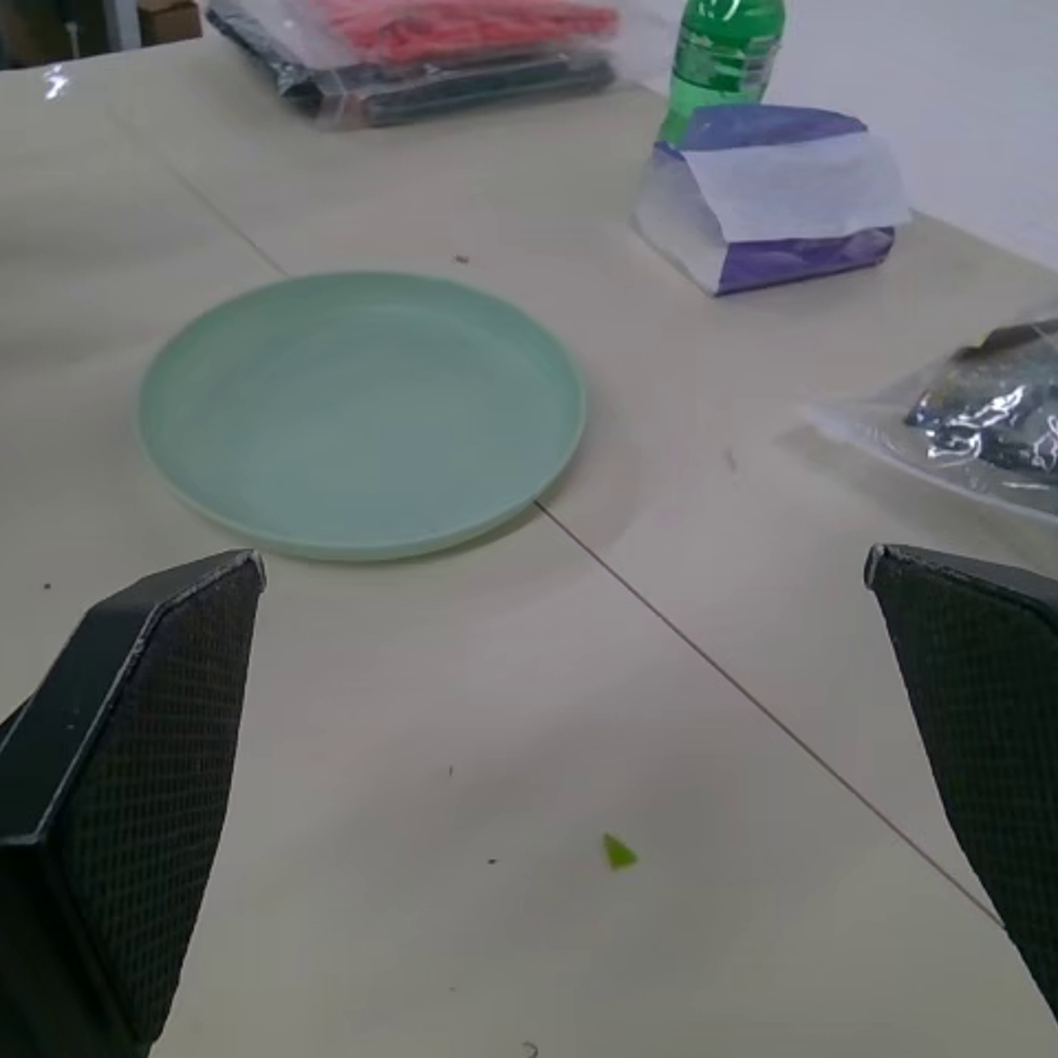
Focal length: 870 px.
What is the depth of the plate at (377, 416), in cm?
38.8
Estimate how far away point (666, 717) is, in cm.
30.3
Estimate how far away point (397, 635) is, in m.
0.322
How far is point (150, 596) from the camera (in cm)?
8.0
